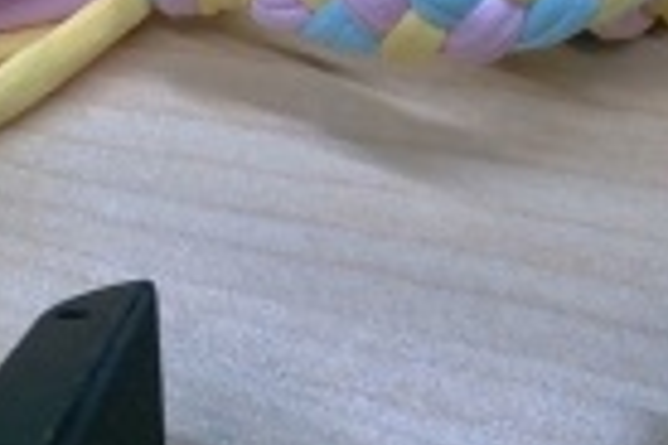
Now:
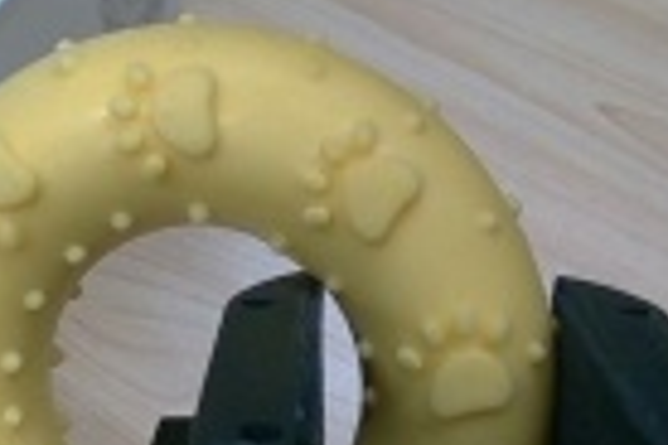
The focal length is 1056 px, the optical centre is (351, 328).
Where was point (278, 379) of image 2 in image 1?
on the gripper
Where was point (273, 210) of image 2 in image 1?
moved
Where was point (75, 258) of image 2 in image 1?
moved
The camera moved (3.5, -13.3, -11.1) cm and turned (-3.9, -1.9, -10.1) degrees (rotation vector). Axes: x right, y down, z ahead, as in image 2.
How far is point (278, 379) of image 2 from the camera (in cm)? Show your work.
Same point in image 1: it moves with the camera, so can't triangulate
Depth ≈ 8.5 cm
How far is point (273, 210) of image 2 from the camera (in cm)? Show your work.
Same point in image 1: it moved, so can't triangulate
Depth ≈ 9.5 cm
